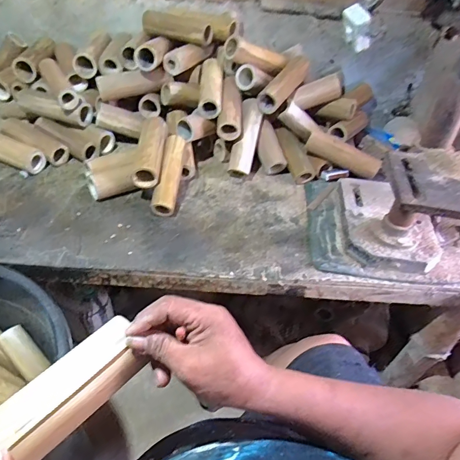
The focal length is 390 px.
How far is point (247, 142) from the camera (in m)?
0.914
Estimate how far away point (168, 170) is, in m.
0.817
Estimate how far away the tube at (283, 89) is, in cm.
94.4
